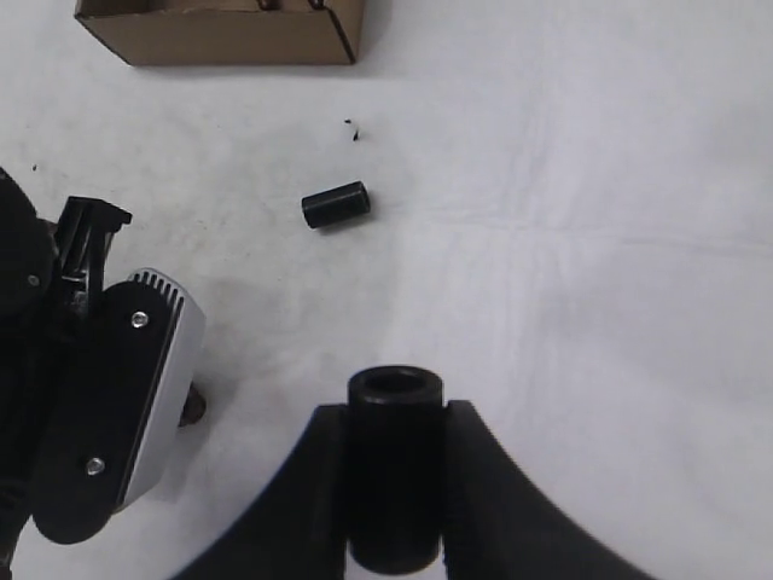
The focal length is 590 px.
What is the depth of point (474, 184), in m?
0.32
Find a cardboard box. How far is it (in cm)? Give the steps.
Position in the image: (222, 29)
Edges: (91, 33), (361, 33)
Size in pixels = 361 − 91 = 270 px
Physical size ≈ 15.5 cm
Depth = focal length × physical size / size in pixels = 590 × 15.5 / 270 = 33.9 cm
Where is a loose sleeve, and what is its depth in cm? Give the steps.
Position in the image: (336, 202)
Edges: (303, 216), (369, 195)
Size in pixels = √((369 − 303)² + (216 − 195)²) = 69 px
Physical size ≈ 3.6 cm
Depth = focal length × physical size / size in pixels = 590 × 3.6 / 69 = 30.8 cm
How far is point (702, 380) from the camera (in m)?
0.28
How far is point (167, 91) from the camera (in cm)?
36.5
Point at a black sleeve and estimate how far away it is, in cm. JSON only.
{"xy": [395, 482], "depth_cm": 10.1}
